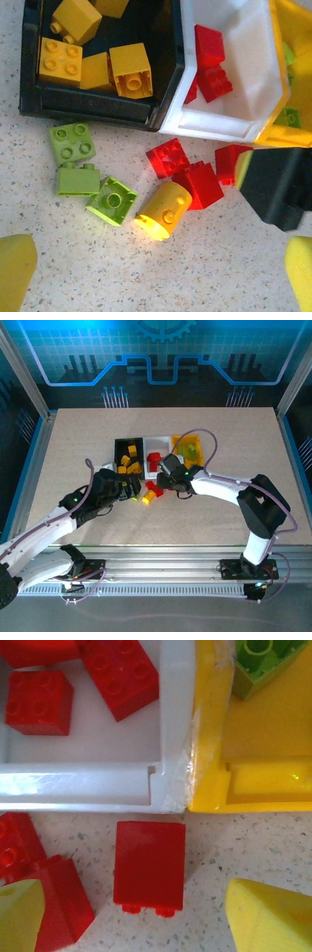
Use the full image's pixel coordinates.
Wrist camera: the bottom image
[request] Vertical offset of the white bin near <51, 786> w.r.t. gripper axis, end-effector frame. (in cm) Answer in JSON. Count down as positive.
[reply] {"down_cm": -2.5}
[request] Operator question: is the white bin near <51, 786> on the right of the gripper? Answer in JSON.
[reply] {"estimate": false}
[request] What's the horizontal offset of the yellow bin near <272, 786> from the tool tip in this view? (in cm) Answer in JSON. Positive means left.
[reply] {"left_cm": -5.5}
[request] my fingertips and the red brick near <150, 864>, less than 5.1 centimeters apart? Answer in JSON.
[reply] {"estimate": true}
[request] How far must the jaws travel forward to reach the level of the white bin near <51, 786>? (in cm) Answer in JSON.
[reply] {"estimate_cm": 3.9}
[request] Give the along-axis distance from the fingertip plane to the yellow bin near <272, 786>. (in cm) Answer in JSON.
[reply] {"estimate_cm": 2.4}
